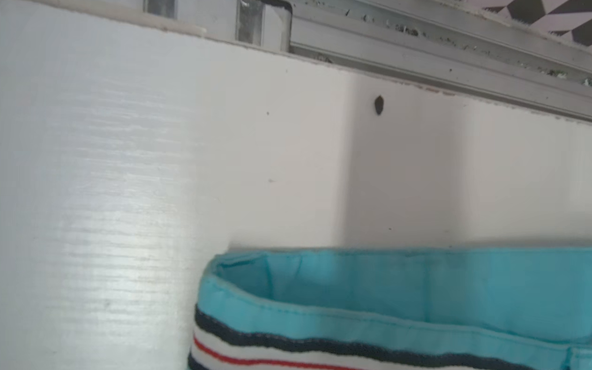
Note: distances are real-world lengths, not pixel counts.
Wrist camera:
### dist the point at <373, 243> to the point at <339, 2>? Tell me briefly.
The distance is about 11.1 centimeters.

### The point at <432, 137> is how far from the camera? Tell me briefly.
About 13.9 centimeters from the camera.

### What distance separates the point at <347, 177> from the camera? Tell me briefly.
The point at <347, 177> sits about 12.9 centimeters away.

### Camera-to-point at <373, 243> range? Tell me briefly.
Somewhere near 13.0 centimeters.

